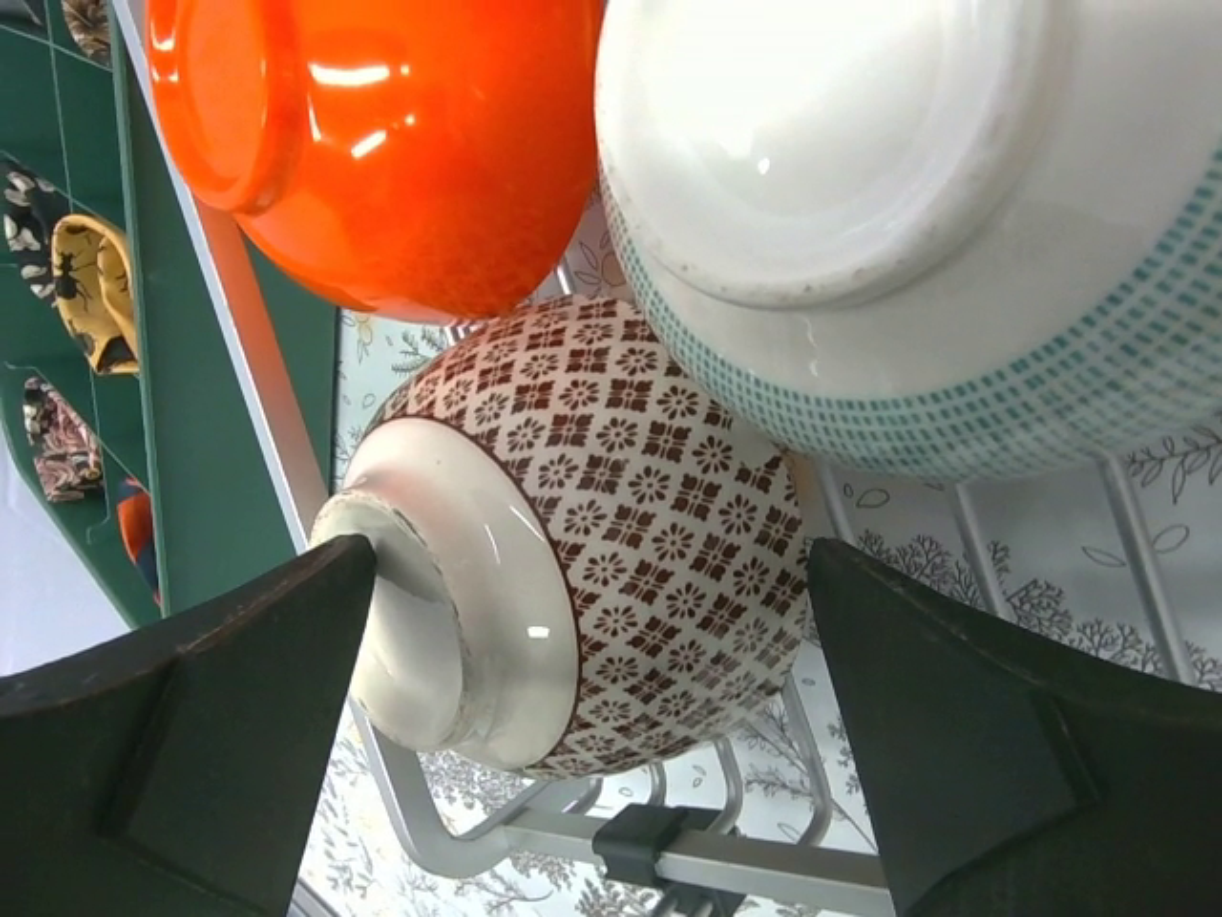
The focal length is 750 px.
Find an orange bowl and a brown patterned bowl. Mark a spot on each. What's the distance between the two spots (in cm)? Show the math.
Orange bowl: pixel (396, 144), depth ~ 13.8 cm
Brown patterned bowl: pixel (587, 535), depth ~ 12.4 cm
Gap in the image plane ~ 8.0 cm
Depth gap = 13.8 - 12.4 = 1.4 cm
Straight-line distance = sqrt(gap in the image plane**2 + depth gap**2) = sqrt(8.0**2 + 1.4**2) = 8.1 cm
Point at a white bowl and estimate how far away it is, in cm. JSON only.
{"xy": [919, 228], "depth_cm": 7.1}
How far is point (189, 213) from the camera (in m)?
0.181
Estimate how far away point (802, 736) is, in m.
0.215
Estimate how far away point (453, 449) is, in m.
0.132
